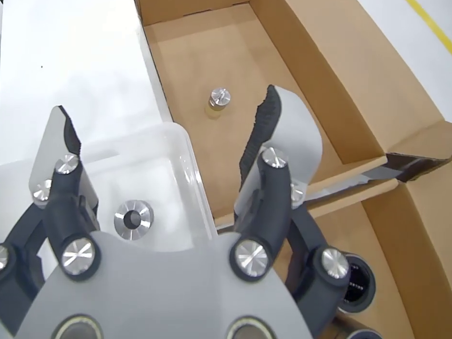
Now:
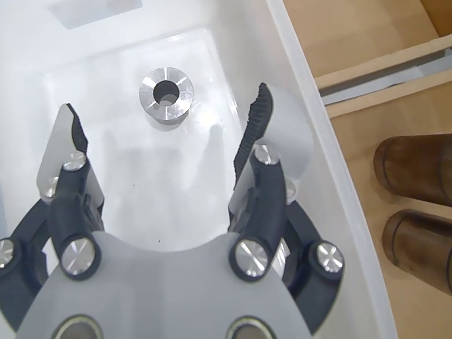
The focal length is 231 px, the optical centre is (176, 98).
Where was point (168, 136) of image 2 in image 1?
[135, 243]
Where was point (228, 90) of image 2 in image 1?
[181, 206]
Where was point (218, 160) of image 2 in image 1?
hidden
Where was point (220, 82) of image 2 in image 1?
[175, 199]
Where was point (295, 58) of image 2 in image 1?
[204, 214]
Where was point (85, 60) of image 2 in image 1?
hidden
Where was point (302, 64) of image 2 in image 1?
[207, 218]
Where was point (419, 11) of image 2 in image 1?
[322, 141]
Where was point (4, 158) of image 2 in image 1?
hidden
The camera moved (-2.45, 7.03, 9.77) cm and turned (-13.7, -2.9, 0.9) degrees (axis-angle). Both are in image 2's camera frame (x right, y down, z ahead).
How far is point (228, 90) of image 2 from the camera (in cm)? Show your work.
Same point in image 1: (181, 206)
Lens distortion: small
Corrected for the turn = (181, 206) rotated by (13.7, 2.9, -0.9) degrees = (193, 144)
Disparity in y = 144 - 90 = 54 px
Pixels from centre = 144 - 98 = 46 px
Depth = (focal length * move down - pixels from centre * move ahead) / disparity = (231 * 7.03 - 46 * 9.77) / 54 = (1623.93 - 449.42) / 54 = 1174.51 / 54 = 21.8 cm
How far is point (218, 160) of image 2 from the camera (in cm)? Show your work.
Same point in image 1: hidden, so can't triangulate
Depth ~ 20.1 cm
